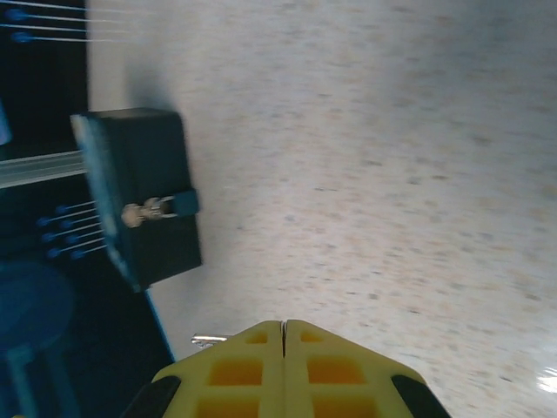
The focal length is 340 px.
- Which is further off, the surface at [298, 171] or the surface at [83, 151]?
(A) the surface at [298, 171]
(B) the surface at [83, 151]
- B
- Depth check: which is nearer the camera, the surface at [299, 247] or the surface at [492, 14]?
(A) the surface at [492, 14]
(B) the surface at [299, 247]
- A
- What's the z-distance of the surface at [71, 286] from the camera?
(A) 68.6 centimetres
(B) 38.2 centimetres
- A
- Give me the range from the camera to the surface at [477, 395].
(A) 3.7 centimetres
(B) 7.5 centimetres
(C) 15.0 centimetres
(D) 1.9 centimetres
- C
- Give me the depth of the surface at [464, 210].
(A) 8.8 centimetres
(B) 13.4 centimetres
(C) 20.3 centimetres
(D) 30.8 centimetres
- B
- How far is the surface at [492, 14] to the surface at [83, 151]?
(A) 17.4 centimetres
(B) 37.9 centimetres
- B
